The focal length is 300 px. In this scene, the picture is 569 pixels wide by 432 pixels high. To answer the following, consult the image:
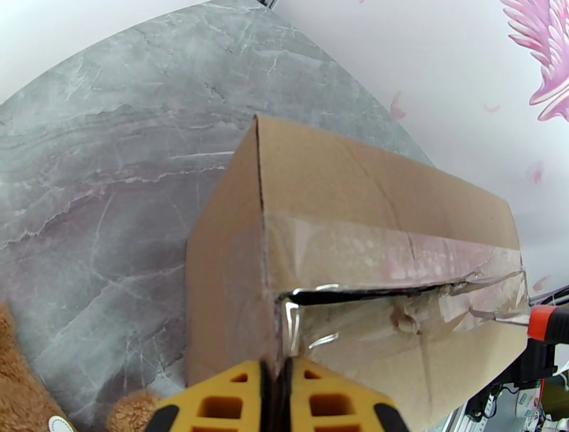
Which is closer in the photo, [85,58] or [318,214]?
[318,214]

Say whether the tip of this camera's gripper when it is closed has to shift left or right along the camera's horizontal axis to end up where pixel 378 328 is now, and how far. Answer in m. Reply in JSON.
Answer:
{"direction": "right", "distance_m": 0.039}

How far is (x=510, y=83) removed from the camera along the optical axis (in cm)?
35.0

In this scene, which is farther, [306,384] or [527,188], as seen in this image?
[527,188]

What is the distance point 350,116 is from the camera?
40.9 cm

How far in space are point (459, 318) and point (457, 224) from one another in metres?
0.052

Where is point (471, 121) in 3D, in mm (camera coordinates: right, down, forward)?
(367, -189, 450)

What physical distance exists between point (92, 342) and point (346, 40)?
0.595 m

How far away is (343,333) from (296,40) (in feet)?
1.550

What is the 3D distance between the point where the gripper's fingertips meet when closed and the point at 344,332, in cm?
2.8

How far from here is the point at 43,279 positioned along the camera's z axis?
0.177 m

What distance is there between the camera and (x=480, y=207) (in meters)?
0.166

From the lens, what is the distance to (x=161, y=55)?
29.9 centimetres

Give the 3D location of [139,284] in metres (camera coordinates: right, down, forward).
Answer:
(-0.110, 0.050, 0.216)

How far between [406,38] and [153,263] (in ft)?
1.723

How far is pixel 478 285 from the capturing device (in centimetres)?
14.5

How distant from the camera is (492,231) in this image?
0.166 metres

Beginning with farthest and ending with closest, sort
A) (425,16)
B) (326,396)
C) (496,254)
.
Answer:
(425,16), (496,254), (326,396)

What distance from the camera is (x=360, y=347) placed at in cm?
10.6

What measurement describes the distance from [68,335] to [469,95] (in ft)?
2.138

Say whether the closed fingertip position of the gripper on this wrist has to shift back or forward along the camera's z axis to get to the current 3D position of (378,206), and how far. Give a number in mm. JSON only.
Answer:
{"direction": "forward", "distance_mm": 26}

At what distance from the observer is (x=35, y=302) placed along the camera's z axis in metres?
0.167

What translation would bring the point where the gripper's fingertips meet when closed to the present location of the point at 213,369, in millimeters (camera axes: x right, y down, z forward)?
(-36, 27, 47)

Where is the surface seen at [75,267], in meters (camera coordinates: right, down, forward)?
(-0.163, 0.037, 0.194)

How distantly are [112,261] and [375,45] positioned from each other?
1.760ft

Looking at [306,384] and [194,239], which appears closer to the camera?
[306,384]

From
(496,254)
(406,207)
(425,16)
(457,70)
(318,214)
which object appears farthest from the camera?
(457,70)
